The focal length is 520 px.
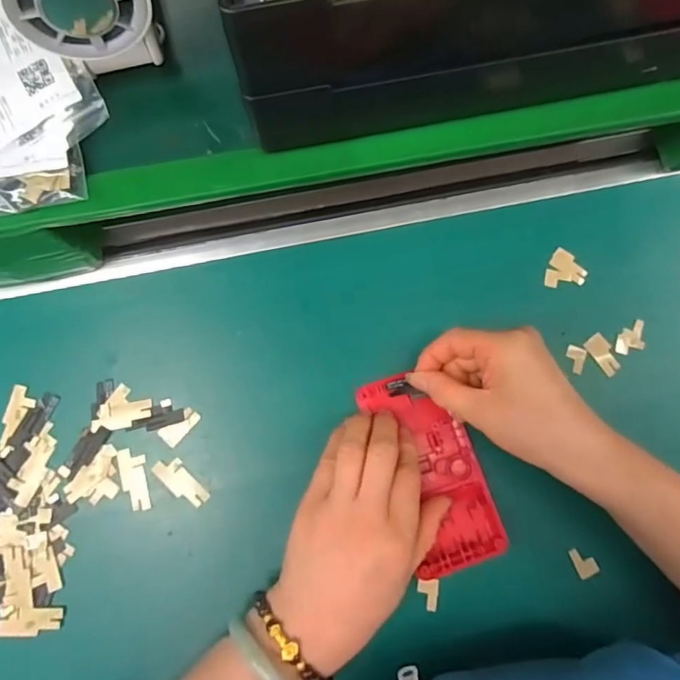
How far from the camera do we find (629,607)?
1.150 feet

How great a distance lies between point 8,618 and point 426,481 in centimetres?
27.4

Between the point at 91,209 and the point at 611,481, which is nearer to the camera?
the point at 91,209

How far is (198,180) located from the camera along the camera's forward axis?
0.279 meters

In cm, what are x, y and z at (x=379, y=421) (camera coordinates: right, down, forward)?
(2.5, 4.9, 34.4)

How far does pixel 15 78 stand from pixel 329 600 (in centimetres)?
32.4

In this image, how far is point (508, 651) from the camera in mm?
343

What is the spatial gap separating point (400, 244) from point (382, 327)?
0.135 m

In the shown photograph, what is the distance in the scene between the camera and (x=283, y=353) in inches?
35.58

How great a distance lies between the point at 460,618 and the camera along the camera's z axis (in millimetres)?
353

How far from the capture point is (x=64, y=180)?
0.259m

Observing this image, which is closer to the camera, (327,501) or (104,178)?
(104,178)

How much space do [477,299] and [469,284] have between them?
26 mm

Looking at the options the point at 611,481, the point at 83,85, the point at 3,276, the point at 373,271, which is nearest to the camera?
the point at 83,85

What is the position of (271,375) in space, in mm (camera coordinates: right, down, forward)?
(-123, 57, 949)

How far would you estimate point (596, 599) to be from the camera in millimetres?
356

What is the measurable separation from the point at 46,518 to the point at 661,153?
1.647 ft

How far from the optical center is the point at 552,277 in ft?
1.251

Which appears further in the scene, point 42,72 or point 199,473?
point 199,473

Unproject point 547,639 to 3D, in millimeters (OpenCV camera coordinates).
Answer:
(123, 175, 345)

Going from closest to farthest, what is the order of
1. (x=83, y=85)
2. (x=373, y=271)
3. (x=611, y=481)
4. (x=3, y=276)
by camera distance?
(x=83, y=85)
(x=611, y=481)
(x=3, y=276)
(x=373, y=271)

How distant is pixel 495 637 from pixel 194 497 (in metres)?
0.204

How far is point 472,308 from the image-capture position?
0.805 metres
